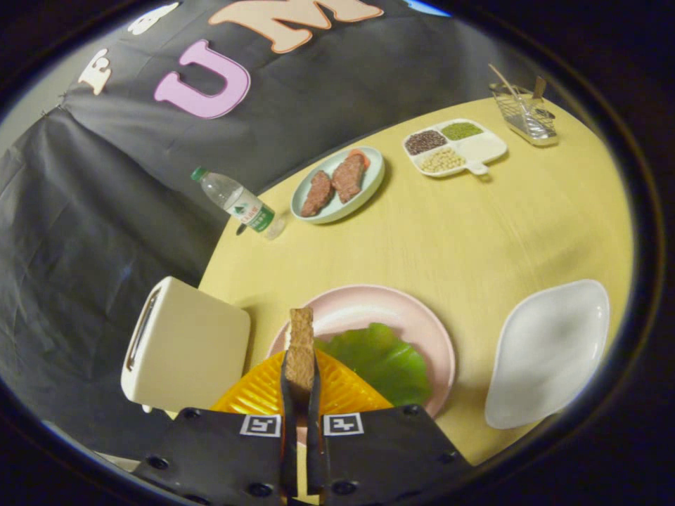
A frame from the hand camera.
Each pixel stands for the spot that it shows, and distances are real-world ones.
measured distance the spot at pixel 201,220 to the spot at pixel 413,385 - 92.8cm.
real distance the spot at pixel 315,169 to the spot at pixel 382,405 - 50.1cm.
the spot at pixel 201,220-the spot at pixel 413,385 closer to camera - The spot at pixel 413,385.
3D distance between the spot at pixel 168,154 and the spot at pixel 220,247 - 43.4cm.
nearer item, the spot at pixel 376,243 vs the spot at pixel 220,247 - The spot at pixel 376,243.
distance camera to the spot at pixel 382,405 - 7.8cm.
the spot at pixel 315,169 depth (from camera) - 48.3cm.
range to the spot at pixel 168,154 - 56.0cm.
